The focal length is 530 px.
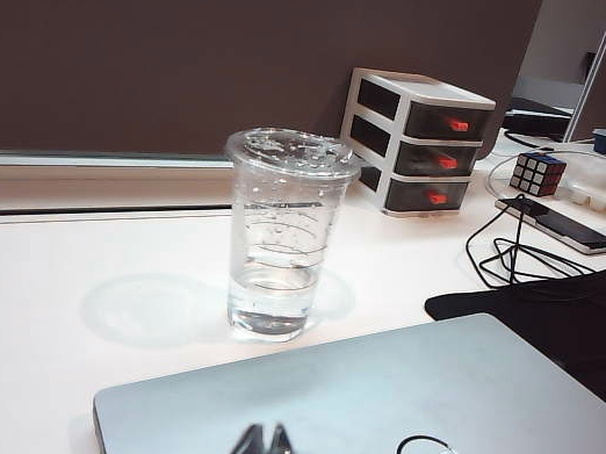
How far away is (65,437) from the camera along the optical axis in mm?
294

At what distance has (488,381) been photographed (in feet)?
1.202

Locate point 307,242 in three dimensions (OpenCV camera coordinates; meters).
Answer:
(0.003, 0.010, 0.361)

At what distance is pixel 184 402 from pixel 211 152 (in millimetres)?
462

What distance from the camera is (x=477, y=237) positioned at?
0.669 metres

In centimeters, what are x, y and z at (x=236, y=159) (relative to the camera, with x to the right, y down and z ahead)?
(-4.4, -4.4, 34.6)

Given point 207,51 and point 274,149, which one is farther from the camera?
point 207,51

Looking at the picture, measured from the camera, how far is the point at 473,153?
0.685 metres

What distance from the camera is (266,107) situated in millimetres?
713

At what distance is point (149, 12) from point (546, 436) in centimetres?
56.8

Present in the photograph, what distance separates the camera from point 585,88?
98.3cm

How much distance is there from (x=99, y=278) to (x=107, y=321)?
0.204ft

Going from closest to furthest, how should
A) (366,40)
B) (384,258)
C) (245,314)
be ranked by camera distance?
(245,314)
(384,258)
(366,40)

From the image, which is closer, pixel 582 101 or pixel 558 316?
pixel 558 316

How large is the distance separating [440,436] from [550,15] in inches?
45.98

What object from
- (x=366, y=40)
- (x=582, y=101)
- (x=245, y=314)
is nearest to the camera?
(x=245, y=314)

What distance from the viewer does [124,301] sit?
1.375 ft

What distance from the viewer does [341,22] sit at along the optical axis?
70.1 centimetres

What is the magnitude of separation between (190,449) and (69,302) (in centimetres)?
18.8

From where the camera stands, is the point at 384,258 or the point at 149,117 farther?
the point at 149,117

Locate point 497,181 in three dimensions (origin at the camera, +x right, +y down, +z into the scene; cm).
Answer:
(34.2, -8.0, 92.0)

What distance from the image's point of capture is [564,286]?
22.37 inches
